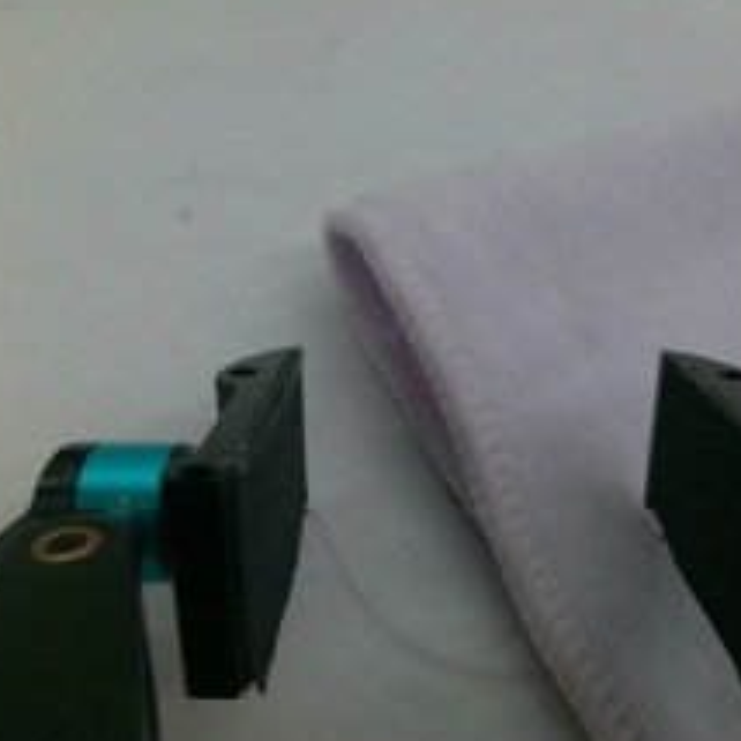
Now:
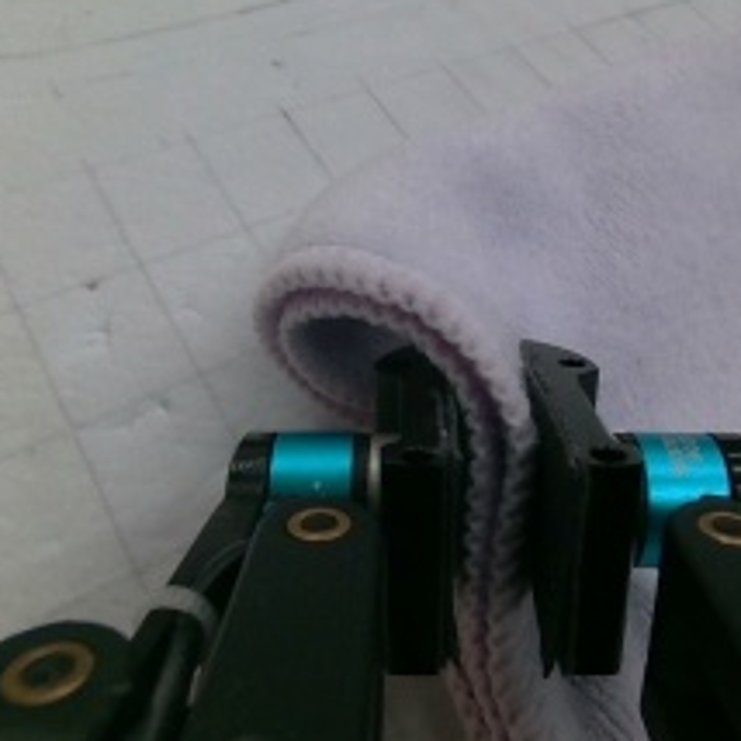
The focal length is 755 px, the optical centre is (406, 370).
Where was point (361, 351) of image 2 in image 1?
moved
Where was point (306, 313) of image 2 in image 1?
moved
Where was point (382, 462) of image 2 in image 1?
on the gripper
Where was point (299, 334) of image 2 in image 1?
moved
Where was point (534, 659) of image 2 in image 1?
on the gripper
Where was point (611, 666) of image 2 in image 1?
on the gripper
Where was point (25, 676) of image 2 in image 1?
on the gripper
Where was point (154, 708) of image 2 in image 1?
on the gripper
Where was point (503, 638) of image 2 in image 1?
moved
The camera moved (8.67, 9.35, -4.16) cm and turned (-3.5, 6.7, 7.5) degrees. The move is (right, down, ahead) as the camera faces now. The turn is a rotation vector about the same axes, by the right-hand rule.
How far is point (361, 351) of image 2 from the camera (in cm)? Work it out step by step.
Same point in image 1: it moved, so can't triangulate
Depth by eye: about 10.0 cm
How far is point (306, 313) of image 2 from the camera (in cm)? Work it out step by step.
Same point in image 1: it moved, so can't triangulate
Depth by eye: about 9.2 cm
